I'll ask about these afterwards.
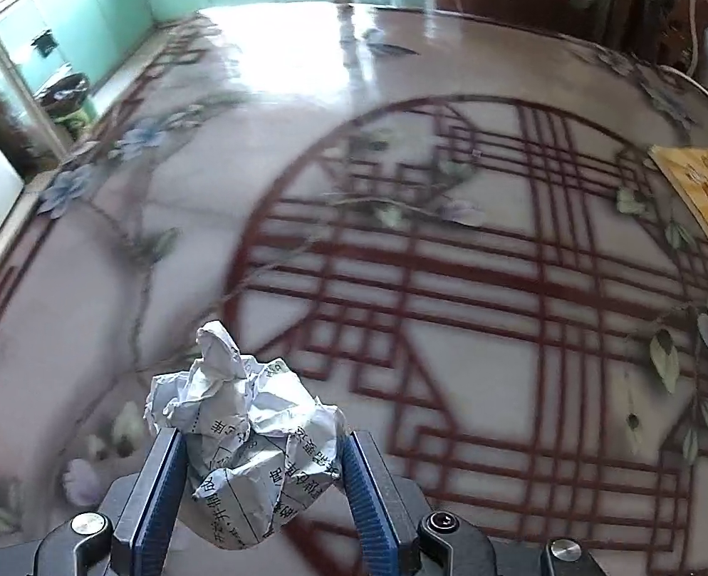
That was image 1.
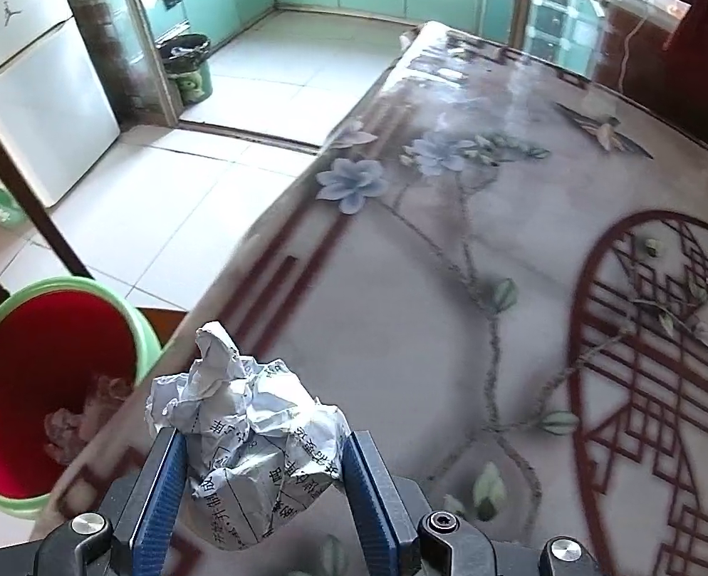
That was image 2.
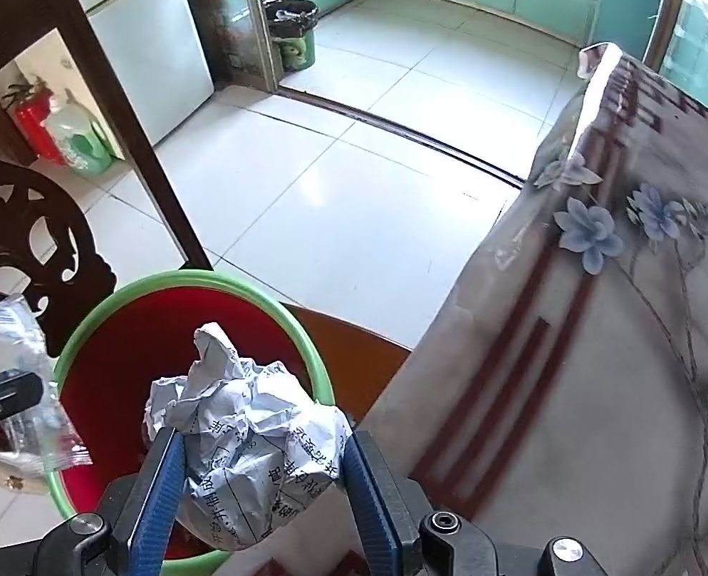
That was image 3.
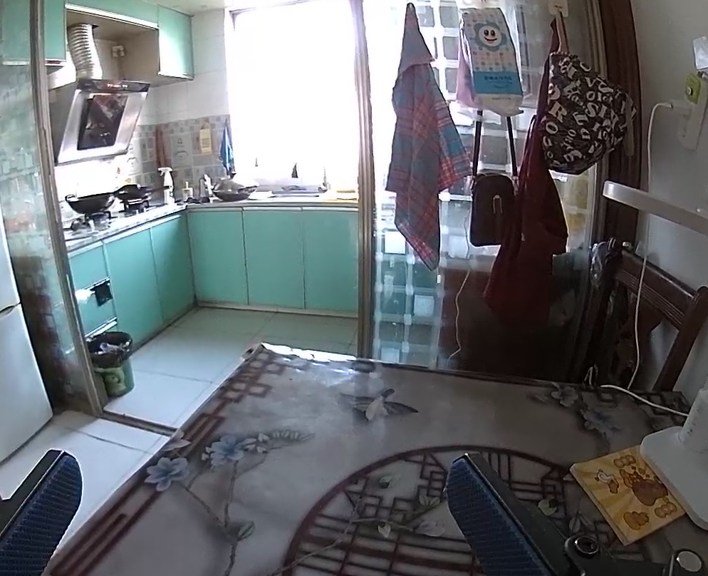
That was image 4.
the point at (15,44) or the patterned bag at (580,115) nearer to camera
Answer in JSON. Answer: {"answer": "patterned bag at (580,115)"}
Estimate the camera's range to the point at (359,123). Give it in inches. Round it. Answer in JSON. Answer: {"answer_in": 45}
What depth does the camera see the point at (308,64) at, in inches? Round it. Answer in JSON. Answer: {"answer_in": 114}
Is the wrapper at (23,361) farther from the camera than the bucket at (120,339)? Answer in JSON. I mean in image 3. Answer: {"answer": false}
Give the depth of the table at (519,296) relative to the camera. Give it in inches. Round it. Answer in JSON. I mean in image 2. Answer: {"answer_in": 12}
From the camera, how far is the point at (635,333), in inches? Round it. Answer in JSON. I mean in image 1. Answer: {"answer_in": 10}
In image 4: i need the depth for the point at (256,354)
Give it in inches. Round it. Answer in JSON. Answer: {"answer_in": 32}
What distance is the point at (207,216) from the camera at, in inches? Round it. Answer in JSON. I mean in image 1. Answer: {"answer_in": 12}
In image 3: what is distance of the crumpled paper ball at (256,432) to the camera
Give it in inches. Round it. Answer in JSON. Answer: {"answer_in": 4}
